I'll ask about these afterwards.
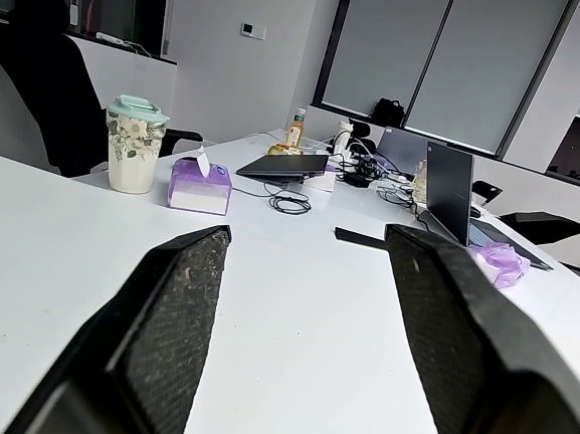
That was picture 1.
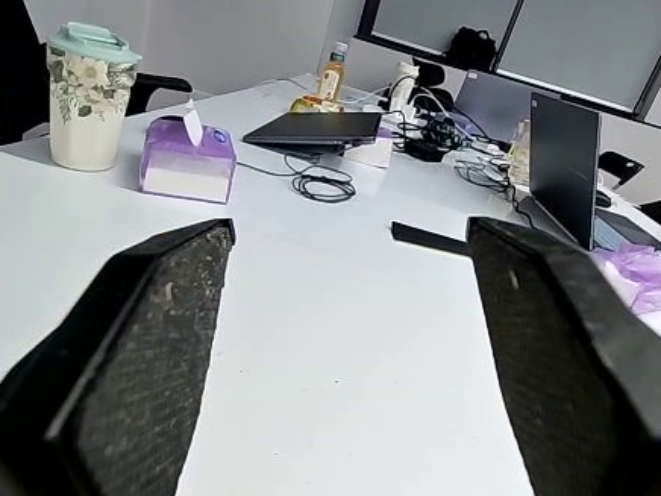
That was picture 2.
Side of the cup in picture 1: left.
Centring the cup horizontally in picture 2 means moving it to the right.
